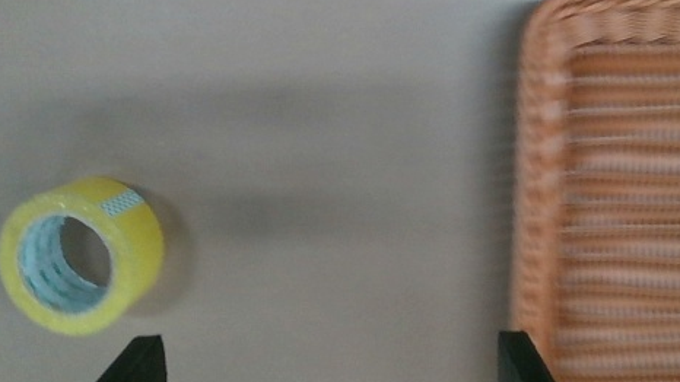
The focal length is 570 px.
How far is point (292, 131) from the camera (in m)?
0.421
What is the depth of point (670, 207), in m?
0.397
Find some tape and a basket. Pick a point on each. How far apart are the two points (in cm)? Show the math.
Tape: at (47, 289), depth ~ 43.5 cm
Basket: at (673, 263), depth ~ 40.2 cm
Offset in the image plane ~ 46.9 cm
Depth offset = 43.5 - 40.2 = 3.3 cm
Distance = sqrt(offset in the image plane**2 + depth offset**2) = sqrt(46.9**2 + 3.3**2) = 47.0 cm
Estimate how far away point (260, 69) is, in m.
0.416
